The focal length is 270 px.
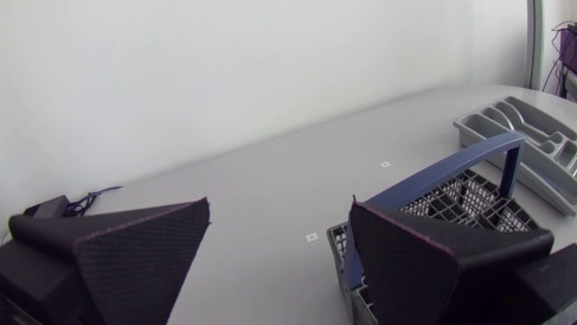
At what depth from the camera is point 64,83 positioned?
519 millimetres

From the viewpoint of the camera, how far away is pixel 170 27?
1.794 feet

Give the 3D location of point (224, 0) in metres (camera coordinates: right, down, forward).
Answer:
(-0.157, -0.385, 0.549)

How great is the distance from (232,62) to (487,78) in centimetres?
104.1

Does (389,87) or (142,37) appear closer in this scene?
(142,37)

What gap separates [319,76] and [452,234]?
70.5 cm

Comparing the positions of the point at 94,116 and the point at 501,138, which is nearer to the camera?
the point at 501,138

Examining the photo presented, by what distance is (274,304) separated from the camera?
13.64 inches

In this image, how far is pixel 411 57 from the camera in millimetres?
750

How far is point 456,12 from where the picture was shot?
70.1 cm

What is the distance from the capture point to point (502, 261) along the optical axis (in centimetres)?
3.6

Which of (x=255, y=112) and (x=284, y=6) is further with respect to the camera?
(x=255, y=112)

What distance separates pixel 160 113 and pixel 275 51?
0.345 meters

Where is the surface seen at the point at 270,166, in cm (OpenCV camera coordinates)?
(-4.2, 1.0, 64.1)

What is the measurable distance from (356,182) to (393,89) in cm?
42.9

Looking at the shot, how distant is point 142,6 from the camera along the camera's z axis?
0.498m

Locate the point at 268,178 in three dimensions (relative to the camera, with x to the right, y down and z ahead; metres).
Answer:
(-0.045, 0.036, 0.603)

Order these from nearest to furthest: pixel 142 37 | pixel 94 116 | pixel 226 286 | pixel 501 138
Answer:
1. pixel 501 138
2. pixel 226 286
3. pixel 142 37
4. pixel 94 116

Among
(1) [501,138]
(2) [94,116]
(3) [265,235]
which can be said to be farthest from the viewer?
(2) [94,116]

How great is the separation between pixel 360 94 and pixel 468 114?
13.27 inches

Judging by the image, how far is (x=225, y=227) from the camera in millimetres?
498

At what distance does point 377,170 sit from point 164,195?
20.19 inches

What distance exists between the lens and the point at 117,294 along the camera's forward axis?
53mm
